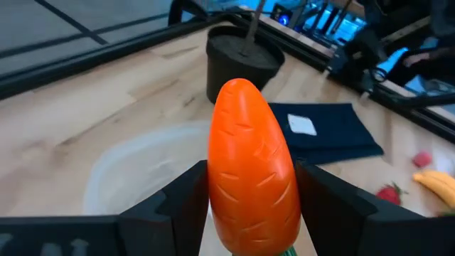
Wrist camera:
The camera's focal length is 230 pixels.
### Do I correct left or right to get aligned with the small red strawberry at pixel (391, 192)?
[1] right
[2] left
1

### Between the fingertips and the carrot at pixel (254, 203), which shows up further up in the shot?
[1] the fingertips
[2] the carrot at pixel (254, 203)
1

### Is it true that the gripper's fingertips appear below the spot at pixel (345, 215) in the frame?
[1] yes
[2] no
2

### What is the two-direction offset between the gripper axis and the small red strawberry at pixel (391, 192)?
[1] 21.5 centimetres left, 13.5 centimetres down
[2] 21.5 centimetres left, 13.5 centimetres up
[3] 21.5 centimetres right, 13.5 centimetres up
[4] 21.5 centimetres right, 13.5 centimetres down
4

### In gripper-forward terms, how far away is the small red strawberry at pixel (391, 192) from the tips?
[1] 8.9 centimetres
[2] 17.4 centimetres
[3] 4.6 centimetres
2

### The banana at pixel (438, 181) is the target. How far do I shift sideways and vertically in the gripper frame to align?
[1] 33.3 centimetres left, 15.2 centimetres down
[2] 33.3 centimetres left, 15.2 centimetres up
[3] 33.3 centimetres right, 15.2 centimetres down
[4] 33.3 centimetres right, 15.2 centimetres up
3

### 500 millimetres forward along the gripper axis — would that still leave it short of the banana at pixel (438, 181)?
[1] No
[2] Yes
1

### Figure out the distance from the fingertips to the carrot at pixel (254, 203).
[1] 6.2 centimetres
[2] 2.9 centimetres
2

